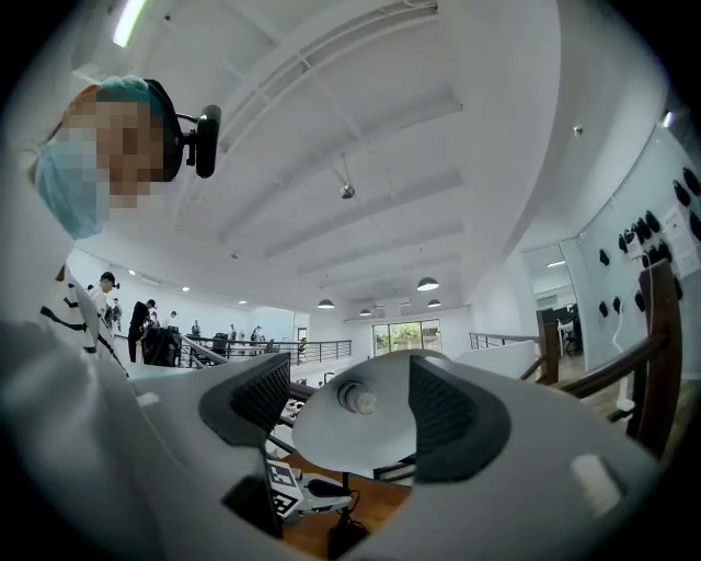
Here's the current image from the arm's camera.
How far apart are the spot at pixel (346, 245) and the spot at pixel (431, 258) in real space, point to point, in cm? Number only.
Answer:
268
i need the depth for the spot at pixel (431, 258)
Give it in cm. Number only.
Answer:
488
Estimate depth: the spot at pixel (335, 240). Give it in cm. Number only.
Answer:
434
The spot at pixel (390, 271) is how far from the spot at pixel (337, 255), in cm? Number only.
Answer:
186
ok so the spot at pixel (202, 217) and the spot at pixel (390, 271), which one is further away from the camera in this shot
Answer:
spot at pixel (390, 271)
What distance is the spot at pixel (346, 245) from the camera at, in cm? Number only.
Answer:
456
The spot at pixel (447, 263) — depth, in cm? Number only.
Answer:
486
